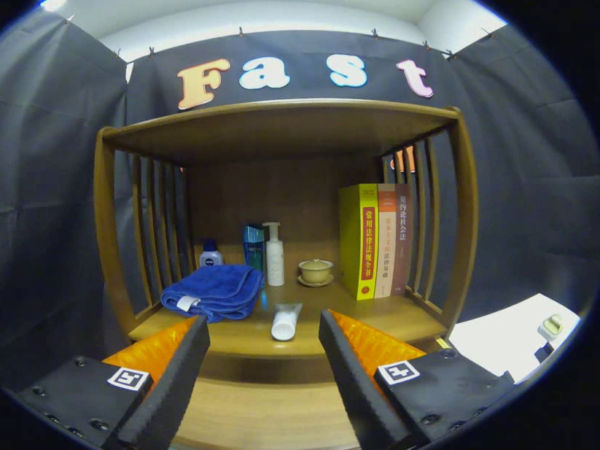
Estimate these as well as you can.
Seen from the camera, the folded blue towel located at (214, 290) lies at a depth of 425 millimetres.
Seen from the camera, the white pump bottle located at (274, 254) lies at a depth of 612 millimetres.
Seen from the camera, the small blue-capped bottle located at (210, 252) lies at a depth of 612 millimetres.
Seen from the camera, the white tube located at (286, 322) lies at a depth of 349 millimetres.
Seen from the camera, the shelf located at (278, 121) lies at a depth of 341 millimetres.
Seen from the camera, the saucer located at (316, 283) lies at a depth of 595 millimetres.
